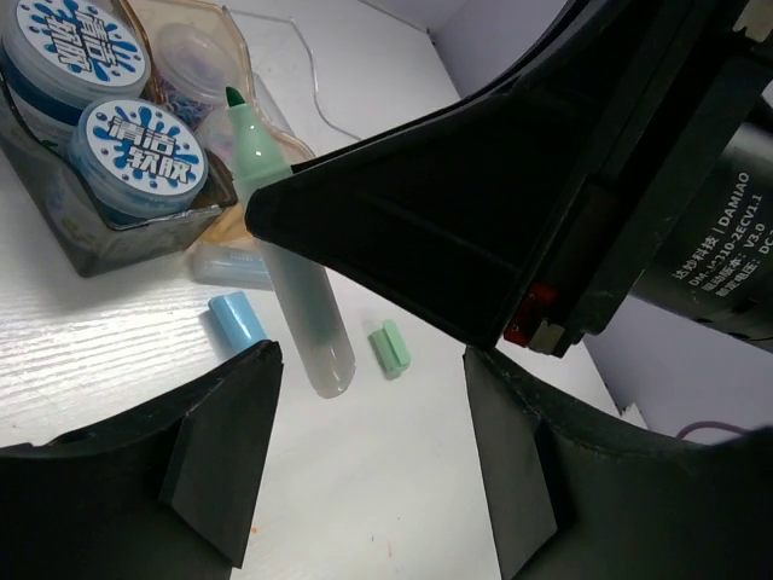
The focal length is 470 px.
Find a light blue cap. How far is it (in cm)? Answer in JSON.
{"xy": [232, 308], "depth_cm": 30.5}
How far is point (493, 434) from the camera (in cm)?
11.3
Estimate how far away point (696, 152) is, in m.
0.100
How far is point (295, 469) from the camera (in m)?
0.304
